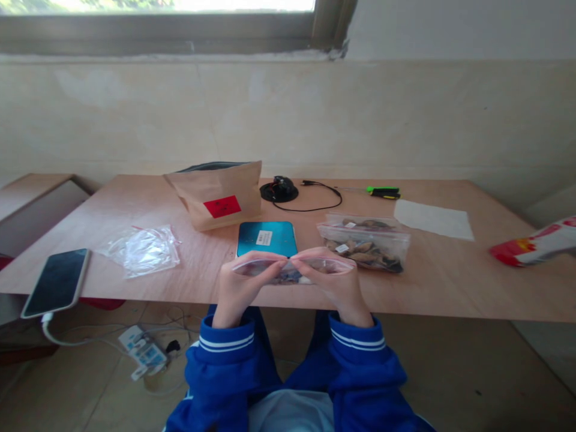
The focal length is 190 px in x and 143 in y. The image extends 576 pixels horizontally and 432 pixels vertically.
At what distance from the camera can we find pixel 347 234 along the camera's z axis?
43.1 cm

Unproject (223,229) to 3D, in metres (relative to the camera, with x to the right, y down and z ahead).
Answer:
(-0.169, 0.046, 0.477)

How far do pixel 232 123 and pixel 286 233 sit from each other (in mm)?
419

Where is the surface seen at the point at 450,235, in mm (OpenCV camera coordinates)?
(393, 63, 526)

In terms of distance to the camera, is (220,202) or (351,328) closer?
(351,328)

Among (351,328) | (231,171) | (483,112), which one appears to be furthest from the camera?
(483,112)

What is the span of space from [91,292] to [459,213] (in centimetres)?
90.7

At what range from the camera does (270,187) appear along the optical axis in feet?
1.990

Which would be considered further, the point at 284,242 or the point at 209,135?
the point at 209,135

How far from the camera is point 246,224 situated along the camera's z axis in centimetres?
45.7

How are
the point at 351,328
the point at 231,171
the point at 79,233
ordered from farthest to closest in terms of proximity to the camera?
1. the point at 79,233
2. the point at 231,171
3. the point at 351,328

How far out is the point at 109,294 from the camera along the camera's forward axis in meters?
0.325

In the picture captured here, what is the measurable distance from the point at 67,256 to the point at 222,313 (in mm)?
422

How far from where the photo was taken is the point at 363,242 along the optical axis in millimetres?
412

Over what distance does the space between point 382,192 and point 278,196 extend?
31.5cm

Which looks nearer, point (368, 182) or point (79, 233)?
point (79, 233)

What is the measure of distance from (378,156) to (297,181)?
26.1cm

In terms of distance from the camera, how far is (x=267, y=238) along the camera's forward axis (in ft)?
1.403

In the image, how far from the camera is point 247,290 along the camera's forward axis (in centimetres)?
23.6

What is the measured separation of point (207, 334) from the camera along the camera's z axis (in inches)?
8.91

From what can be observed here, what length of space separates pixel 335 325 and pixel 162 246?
1.300 ft

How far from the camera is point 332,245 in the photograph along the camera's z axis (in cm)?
41.9

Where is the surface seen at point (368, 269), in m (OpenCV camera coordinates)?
(0.161, 0.145, 0.417)
